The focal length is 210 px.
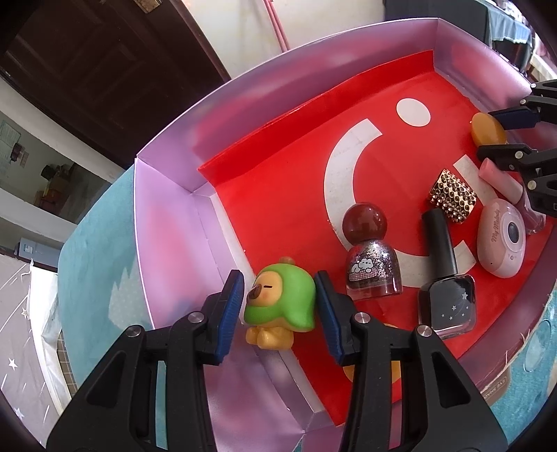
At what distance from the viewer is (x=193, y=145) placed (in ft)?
0.438

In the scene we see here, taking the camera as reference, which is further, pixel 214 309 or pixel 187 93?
pixel 187 93

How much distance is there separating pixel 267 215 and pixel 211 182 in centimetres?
5.0

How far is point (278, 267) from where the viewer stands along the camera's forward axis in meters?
0.099

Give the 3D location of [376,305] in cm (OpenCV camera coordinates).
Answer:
(5.8, 4.8, 10.8)

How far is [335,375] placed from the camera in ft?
0.328

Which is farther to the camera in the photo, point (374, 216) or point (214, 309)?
point (374, 216)

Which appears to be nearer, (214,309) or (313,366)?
(214,309)

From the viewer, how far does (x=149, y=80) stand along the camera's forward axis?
0.551 meters

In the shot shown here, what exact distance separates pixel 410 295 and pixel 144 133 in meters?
1.075

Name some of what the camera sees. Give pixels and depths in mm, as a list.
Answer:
- red-lined box (167, 223): 122 mm
- nail polish bottles (374, 275): 92 mm

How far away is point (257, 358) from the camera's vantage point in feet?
0.383

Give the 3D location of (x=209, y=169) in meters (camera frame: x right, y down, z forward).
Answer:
(-0.048, -0.038, 0.145)

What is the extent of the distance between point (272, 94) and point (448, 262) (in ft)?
0.486

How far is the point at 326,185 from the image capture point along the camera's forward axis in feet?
0.458

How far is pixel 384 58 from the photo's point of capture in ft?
0.399

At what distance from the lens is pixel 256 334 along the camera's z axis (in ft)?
0.295

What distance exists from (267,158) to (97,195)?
2.502 metres
